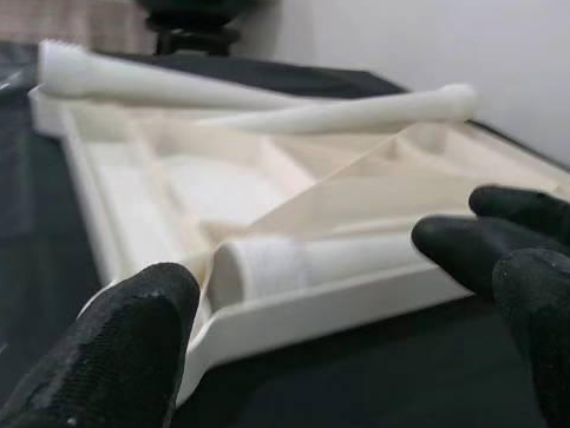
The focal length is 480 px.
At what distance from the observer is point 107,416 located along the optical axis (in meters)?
0.065

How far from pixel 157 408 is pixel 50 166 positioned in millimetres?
418

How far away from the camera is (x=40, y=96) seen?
454 mm

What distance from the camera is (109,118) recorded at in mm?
465

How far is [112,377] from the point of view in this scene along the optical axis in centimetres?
6.8

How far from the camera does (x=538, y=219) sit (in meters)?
0.212

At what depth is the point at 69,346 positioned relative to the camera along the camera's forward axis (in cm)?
7.0

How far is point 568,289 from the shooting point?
73mm

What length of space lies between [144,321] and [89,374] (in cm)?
1.3

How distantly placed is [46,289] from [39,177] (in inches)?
6.11

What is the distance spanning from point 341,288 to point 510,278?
16.3cm

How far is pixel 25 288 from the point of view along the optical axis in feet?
0.992

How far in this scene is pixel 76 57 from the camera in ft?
1.512

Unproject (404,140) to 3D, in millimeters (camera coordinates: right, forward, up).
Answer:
(137, 548, 84)

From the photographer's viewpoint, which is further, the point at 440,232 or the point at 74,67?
the point at 74,67

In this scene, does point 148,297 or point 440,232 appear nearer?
point 148,297

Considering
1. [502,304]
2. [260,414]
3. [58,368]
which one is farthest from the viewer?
[260,414]

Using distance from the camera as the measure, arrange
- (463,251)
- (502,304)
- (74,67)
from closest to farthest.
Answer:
(502,304) < (463,251) < (74,67)

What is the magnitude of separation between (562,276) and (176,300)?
0.066 metres

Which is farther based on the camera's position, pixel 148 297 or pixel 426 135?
pixel 426 135

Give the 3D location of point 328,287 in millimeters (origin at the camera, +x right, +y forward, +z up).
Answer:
(22, 244, -37)

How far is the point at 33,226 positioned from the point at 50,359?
12.75 inches

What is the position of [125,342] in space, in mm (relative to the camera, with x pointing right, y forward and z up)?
(-23, 72, -19)
